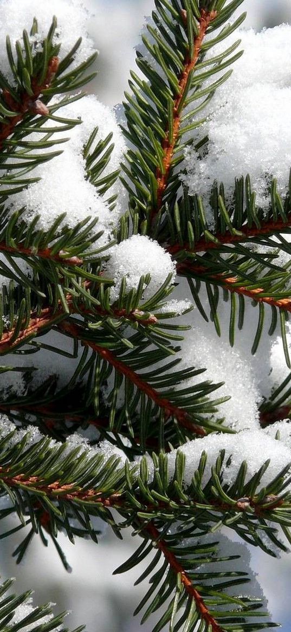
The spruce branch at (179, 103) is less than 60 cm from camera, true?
Yes
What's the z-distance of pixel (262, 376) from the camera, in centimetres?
Roughly 38.0 cm
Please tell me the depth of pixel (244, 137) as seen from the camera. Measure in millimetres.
Roughly 338 mm
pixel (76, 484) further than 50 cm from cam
No
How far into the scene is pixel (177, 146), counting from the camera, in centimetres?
Roughly 34.7 cm
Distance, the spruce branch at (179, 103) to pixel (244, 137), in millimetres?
Roughly 27 mm
